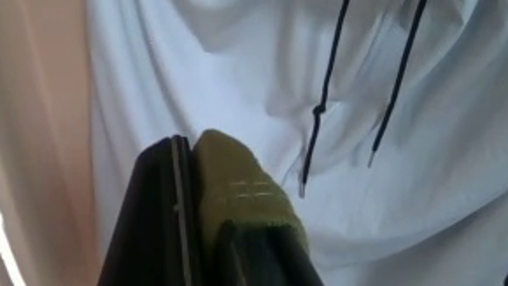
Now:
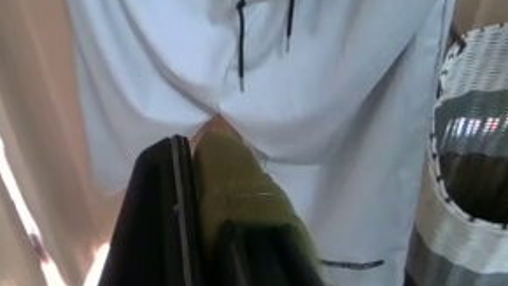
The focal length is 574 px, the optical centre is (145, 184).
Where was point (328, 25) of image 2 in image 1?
[421, 141]
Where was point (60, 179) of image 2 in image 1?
[63, 246]
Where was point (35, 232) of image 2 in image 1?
out of view
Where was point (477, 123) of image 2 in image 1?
out of view
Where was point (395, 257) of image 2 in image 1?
out of view
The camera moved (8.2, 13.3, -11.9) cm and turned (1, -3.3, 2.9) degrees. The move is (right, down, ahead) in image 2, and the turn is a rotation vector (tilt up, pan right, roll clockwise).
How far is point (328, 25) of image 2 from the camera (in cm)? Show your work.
Same point in image 1: (421, 141)
Lens distortion: small
Without the rotation = (421, 141) rotated by (-1, 3.3, -2.9) degrees = (460, 135)
Shift in x = 460 − 328 = 132 px
Pixels from centre = 460 − 145 = 315 px
Depth = (focal length × move right − pixels from centre × move ahead) / shift = (574 × 8.2 − 315 × (-11.9)) / 132 = (4706.8 − (-3748.5)) / 132 = 8455.3 / 132 = 64.1 cm
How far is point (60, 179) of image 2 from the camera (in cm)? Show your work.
Same point in image 1: (63, 246)
Lens distortion: small
Without the rotation = (63, 246) rotated by (-1, 3.3, -2.9) degrees = (100, 259)
Shift in y = 259 − 179 = 80 px
Pixels from centre = 259 − 184 = 75 px
Depth = (focal length × move down − pixels from centre × move ahead) / shift = (574 × 13.3 − 75 × (-11.9)) / 80 = (7634.2 − (-892.5)) / 80 = 8526.7 / 80 = 106.6 cm
